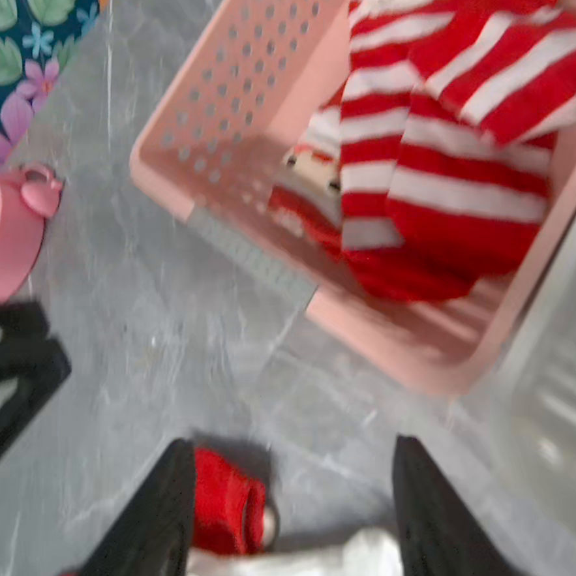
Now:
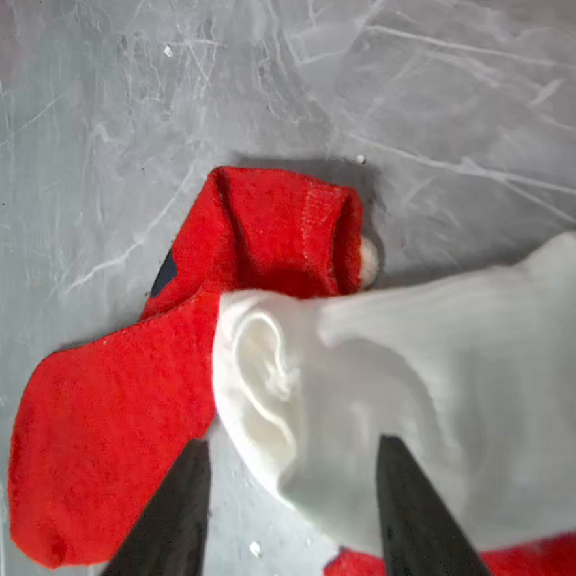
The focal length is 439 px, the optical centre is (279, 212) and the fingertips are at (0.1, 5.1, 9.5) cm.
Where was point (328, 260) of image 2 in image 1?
[241, 529]
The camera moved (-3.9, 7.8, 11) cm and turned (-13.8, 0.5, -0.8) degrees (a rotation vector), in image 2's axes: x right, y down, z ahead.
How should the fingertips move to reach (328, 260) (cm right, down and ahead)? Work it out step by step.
Match in image 1: (241, 529)
Lens distortion: small, but non-square pixels can throw off triangulation
Depth by eye ≈ 14.1 cm
Right of the camera = (x − centre x) × depth ÷ focal length = (328 − 279) × 14.1 ÷ 439 = 1.6 cm
Down from the camera = (y − centre y) × depth ÷ focal length = (260 − 212) × 14.1 ÷ 439 = 1.5 cm
Offset = (right, down, depth) − fingertips = (1.6, 1.5, 14.1) − (0.1, 5.1, 9.5) = (1.5, -3.6, 4.6) cm
Is that point where the fingertips would close? no
